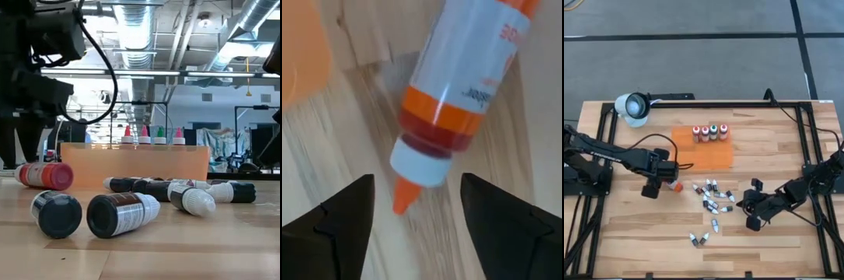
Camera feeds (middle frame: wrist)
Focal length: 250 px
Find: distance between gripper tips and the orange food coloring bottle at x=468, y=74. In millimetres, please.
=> 51
